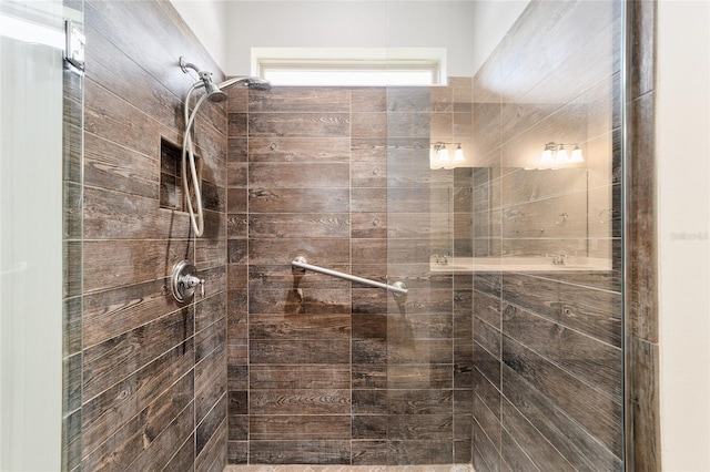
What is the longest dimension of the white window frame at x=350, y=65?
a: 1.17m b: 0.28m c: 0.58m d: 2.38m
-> a: 1.17m
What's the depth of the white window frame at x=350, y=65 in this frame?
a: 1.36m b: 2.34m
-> b: 2.34m
